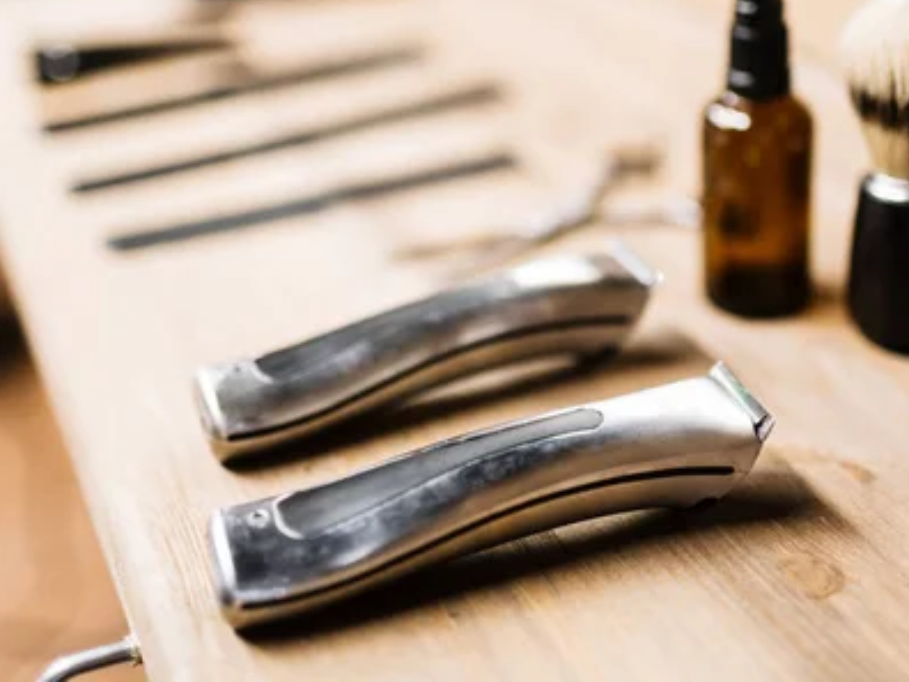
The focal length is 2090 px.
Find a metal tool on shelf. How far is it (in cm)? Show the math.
Location: (485, 492)
Opposite edges: (214, 570), (765, 409)
Size in the image = sqrt((765 - 214)^2 + (570 - 409)^2) = 574 px
Actual size: about 16.1 cm
Distance = focal length * actual size / size in the image = 2090 * 16.1 / 574 = 58.6 cm
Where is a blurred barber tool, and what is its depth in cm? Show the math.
Location: (425, 350)
Opposite edges: (200, 419), (655, 276)
Size in the image = sqrt((655 - 200)^2 + (419 - 276)^2) = 477 px
Actual size: about 15.2 cm
Distance = focal length * actual size / size in the image = 2090 * 15.2 / 477 = 66.6 cm
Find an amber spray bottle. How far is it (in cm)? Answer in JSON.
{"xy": [758, 159], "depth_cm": 71.0}
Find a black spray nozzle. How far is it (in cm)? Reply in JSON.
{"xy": [758, 28], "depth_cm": 67.8}
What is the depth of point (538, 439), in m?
0.592
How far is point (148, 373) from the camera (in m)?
0.717
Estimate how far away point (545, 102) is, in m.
0.965
